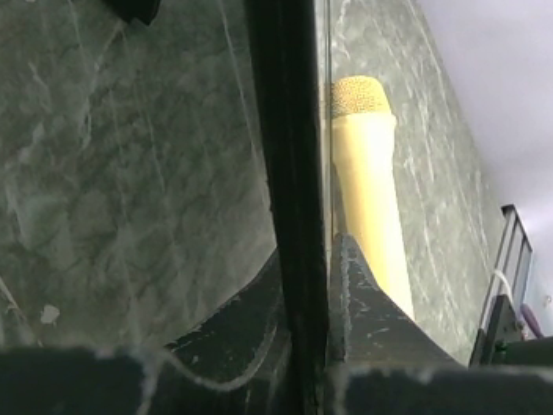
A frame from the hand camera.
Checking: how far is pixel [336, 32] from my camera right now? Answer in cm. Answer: 47.3 cm
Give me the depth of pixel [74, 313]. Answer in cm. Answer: 22.9 cm
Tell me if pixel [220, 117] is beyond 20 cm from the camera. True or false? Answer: true
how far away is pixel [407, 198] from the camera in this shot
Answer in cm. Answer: 50.4 cm
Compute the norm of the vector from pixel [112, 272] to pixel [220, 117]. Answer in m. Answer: 0.113 m
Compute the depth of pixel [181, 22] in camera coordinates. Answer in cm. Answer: 31.8 cm
